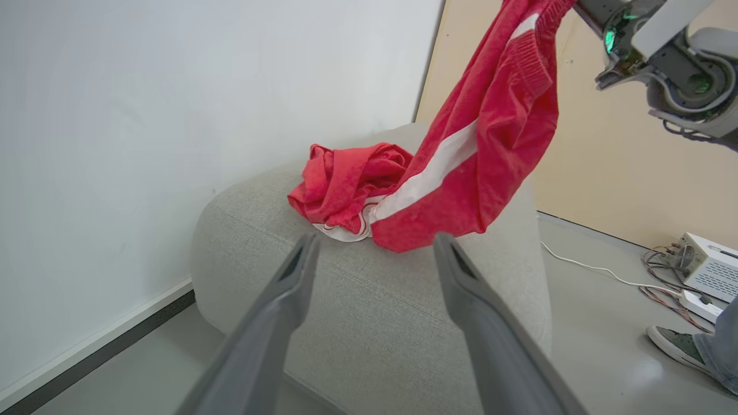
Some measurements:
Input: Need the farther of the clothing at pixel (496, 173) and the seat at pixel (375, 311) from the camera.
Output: The seat is the more distant one.
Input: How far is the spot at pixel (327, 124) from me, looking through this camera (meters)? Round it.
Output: It's about 0.89 m away.
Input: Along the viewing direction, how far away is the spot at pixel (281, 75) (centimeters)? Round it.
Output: 65 cm or so.
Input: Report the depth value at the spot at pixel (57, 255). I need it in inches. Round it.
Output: The depth is 15 in.
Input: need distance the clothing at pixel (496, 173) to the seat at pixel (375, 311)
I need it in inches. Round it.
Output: That's roughly 8 in.
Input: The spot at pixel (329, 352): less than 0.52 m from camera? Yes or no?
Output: yes
